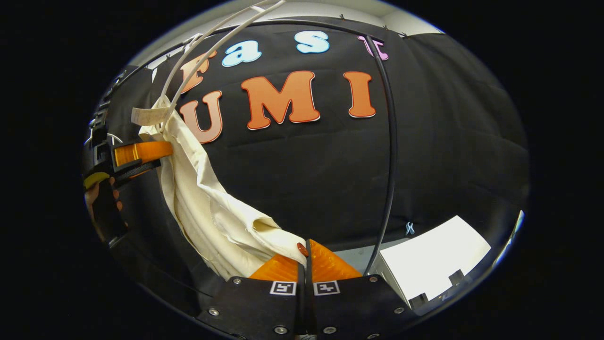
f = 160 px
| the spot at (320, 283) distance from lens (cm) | 6.5 |
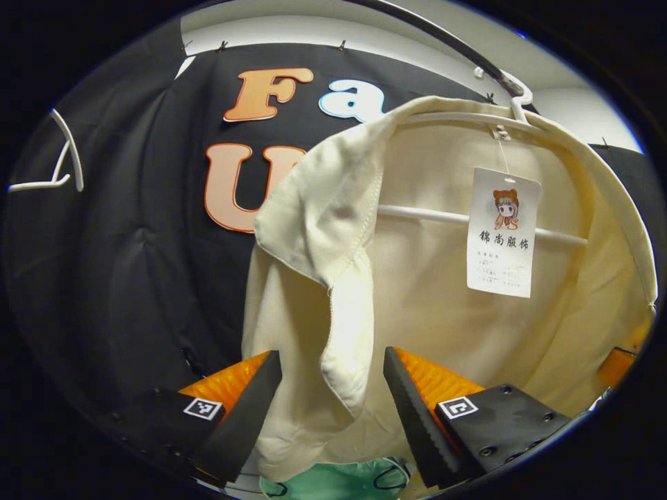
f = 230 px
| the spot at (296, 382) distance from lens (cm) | 14.1 |
